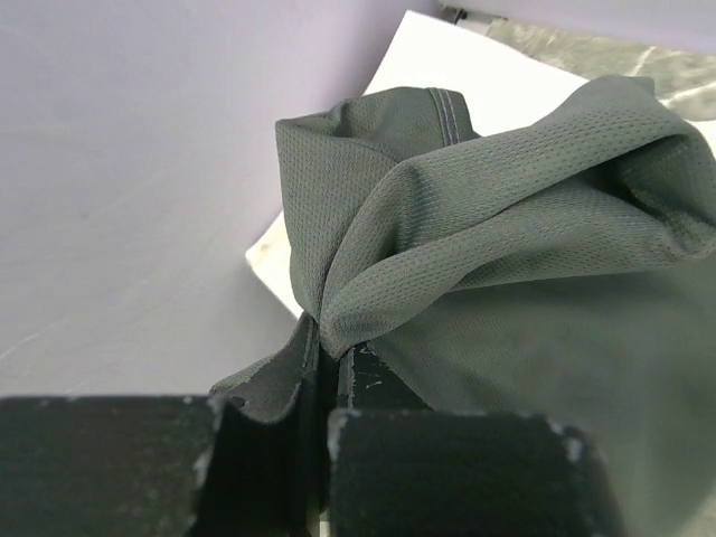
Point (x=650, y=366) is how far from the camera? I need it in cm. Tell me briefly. Looking through the camera, point (x=650, y=366) is about 21.2 centimeters away.
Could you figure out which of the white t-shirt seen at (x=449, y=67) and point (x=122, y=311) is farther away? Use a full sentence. Of the pair the white t-shirt seen at (x=449, y=67) and point (x=122, y=311), the one farther out is the white t-shirt seen at (x=449, y=67).
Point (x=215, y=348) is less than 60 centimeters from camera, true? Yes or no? yes
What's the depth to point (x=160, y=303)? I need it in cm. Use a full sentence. From where the picture was taken, point (x=160, y=303) is about 26.2 centimeters away.
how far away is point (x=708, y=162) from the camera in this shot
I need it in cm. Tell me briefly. The z-distance from the camera to point (x=708, y=162) is 11.9 centimeters.
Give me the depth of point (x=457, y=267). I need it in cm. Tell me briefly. In camera coordinates, point (x=457, y=267) has a depth of 11.2 centimeters.
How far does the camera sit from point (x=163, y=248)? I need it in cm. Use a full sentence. As far as I can tell, point (x=163, y=248) is 24.8 centimeters from the camera.
